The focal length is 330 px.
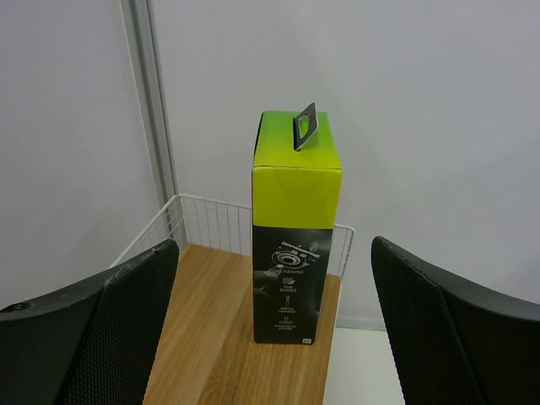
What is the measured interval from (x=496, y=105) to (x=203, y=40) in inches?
17.67

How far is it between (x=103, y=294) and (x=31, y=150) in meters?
0.31

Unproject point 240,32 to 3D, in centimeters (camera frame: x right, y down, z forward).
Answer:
(-4.8, -24.0, 46.0)

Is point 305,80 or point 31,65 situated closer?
point 31,65

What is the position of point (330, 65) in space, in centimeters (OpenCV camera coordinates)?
(8.1, -20.2, 48.0)

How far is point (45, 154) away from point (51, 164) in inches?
0.51

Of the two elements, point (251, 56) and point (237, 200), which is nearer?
point (251, 56)

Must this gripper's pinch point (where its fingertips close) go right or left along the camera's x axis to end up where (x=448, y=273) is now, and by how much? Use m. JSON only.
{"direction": "right", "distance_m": 0.055}

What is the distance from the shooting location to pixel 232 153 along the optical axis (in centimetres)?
57.3

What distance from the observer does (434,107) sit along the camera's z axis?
0.51 metres

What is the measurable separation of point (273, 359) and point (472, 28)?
48.4 centimetres

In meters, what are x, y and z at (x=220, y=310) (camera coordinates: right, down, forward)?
(-0.054, 0.105, 0.327)

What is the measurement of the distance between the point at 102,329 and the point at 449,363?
0.291 feet

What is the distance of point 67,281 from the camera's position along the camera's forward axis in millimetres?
384

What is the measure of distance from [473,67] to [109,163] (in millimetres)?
530

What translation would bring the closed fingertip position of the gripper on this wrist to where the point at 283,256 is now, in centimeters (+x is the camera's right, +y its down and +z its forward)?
(0.8, 1.9, 8.4)

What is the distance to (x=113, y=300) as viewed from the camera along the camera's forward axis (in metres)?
0.09

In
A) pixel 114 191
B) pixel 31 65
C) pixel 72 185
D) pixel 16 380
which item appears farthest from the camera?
pixel 114 191

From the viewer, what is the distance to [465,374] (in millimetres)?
74

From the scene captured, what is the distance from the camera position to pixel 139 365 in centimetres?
10.8

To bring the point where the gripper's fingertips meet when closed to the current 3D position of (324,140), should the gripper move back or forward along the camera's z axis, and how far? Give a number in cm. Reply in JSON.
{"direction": "forward", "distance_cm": 7.5}

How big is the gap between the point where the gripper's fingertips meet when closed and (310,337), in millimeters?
174

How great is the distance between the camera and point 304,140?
0.21m

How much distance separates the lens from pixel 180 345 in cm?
29.4

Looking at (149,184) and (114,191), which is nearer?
(114,191)

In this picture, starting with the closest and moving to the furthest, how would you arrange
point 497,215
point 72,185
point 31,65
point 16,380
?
point 16,380, point 31,65, point 72,185, point 497,215

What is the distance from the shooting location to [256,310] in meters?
0.27
